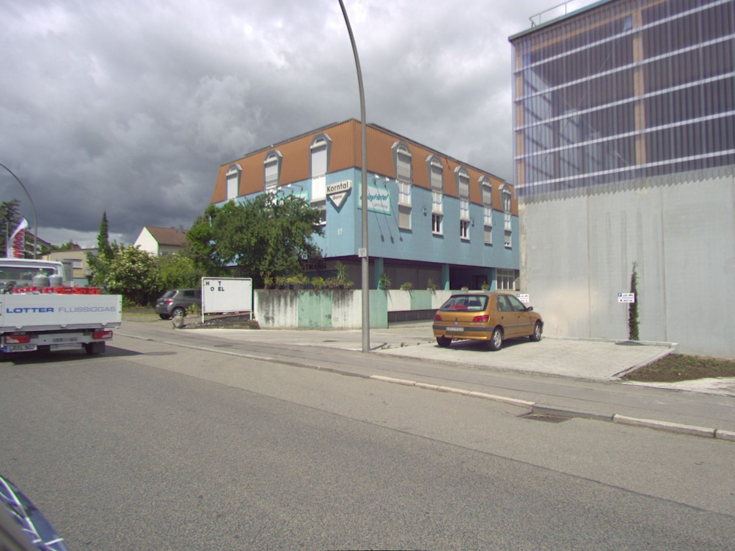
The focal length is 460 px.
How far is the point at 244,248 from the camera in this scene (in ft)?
75.8

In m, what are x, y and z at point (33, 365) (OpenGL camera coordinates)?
(-6.75, -1.77, -9.47)

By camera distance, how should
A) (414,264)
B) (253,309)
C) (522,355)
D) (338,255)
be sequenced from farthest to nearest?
(414,264) → (338,255) → (253,309) → (522,355)

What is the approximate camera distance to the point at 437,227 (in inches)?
1265

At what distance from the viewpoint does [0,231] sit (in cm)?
5711

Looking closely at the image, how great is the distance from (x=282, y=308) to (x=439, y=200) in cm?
1552

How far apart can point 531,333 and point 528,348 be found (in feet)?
3.75

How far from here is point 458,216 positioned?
3386 cm

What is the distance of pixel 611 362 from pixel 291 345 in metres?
8.26

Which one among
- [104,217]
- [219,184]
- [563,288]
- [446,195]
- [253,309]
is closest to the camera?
[563,288]

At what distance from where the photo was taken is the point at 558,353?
10.7 meters

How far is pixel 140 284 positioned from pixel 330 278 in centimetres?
1617

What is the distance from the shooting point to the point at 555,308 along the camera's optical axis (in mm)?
17796

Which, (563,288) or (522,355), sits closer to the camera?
(522,355)

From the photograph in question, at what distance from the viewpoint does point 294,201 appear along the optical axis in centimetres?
2899

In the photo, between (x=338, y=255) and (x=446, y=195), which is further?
(x=446, y=195)

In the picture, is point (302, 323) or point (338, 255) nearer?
point (302, 323)

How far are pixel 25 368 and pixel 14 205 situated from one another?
6343 cm

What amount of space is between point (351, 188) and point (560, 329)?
13.5 m

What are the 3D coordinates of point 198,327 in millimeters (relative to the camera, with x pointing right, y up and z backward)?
(-6806, -2056, -18745)

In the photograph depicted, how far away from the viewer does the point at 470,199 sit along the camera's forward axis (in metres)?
35.6

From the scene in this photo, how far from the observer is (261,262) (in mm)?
22897

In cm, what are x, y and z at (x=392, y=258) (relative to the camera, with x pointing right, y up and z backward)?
(155, 100, -2785)
